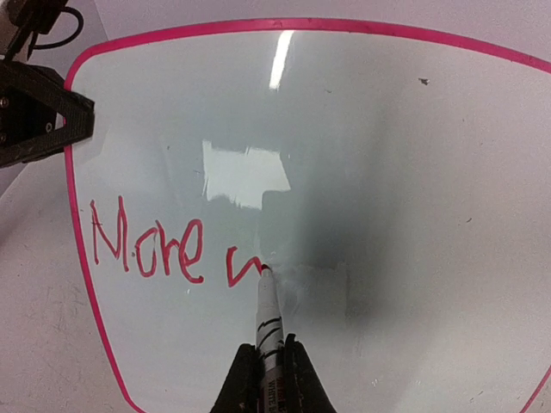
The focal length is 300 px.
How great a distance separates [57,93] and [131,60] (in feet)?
0.158

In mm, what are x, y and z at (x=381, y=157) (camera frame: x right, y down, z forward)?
(49, -22, 122)

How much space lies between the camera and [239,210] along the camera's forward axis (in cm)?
13.8

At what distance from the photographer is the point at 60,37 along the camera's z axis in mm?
499

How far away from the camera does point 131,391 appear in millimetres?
191

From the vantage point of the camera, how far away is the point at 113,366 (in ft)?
0.607

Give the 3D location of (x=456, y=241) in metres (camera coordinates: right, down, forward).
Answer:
(0.092, 0.017, 0.125)

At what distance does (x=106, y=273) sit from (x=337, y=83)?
0.545ft

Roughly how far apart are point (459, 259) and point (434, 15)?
0.430m

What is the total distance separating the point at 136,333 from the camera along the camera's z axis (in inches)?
6.71

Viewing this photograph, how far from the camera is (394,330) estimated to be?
142mm

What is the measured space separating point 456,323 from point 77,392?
358 millimetres

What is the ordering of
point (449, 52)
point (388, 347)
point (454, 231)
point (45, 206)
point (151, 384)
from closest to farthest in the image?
point (449, 52), point (454, 231), point (388, 347), point (151, 384), point (45, 206)

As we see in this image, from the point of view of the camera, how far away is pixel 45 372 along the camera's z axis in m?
0.245

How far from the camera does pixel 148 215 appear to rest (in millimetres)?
147

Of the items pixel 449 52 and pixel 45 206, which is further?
pixel 45 206
